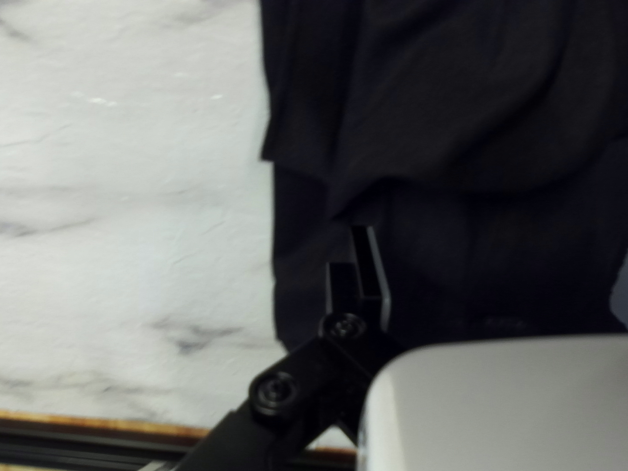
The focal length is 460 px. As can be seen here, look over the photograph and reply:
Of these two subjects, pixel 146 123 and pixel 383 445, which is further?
pixel 146 123

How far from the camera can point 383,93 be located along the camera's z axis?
0.553 ft

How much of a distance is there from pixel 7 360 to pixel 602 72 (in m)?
0.323

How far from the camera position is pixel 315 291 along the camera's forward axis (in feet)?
0.675

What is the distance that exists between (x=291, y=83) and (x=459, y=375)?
128 millimetres

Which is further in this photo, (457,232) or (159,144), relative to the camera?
(159,144)

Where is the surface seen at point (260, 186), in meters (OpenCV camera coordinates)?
(-0.024, -0.022, 0.203)

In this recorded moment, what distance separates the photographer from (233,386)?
0.265 metres

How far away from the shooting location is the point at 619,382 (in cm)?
7.3

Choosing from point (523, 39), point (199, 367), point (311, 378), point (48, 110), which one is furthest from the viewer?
point (199, 367)

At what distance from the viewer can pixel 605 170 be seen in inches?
6.80

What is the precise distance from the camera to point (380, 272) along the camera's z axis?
0.398 ft

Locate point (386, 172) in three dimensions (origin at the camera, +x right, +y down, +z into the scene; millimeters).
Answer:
(26, -23, 168)

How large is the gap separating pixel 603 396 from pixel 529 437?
1.5 cm

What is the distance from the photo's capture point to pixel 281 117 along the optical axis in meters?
0.174

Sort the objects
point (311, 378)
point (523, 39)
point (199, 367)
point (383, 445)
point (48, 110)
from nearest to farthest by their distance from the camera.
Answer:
1. point (383, 445)
2. point (311, 378)
3. point (523, 39)
4. point (48, 110)
5. point (199, 367)

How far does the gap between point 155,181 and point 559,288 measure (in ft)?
0.563

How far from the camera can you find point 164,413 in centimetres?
27.9

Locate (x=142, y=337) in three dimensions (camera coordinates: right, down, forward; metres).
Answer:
(-0.094, 0.056, 0.249)

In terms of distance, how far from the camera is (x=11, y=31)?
6.91 inches

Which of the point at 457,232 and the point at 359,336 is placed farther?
the point at 457,232

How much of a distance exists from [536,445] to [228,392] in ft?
0.745

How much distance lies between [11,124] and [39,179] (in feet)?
0.082
